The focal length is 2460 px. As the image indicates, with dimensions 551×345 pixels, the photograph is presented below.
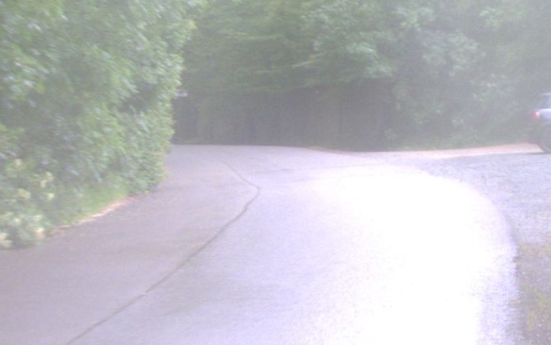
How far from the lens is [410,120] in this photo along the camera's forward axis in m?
74.6

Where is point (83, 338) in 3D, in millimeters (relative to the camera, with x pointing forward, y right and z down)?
(16979, -1326, 1142)

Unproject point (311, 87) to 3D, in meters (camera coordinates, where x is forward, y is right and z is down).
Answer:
(79.10, 1.15, -2.72)

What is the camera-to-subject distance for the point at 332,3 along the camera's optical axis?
2831 inches

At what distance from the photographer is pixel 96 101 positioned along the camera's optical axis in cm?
3214

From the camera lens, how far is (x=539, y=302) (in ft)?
66.9

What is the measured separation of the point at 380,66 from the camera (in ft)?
233

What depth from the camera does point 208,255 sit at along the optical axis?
24777mm

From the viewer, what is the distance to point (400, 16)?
227ft

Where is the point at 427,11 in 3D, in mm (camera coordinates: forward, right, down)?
(66851, 4146, -4364)

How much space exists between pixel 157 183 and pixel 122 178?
847 cm

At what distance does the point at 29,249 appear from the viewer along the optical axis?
87.1 feet

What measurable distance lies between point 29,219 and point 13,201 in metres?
0.25

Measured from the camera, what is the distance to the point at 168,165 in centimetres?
4563
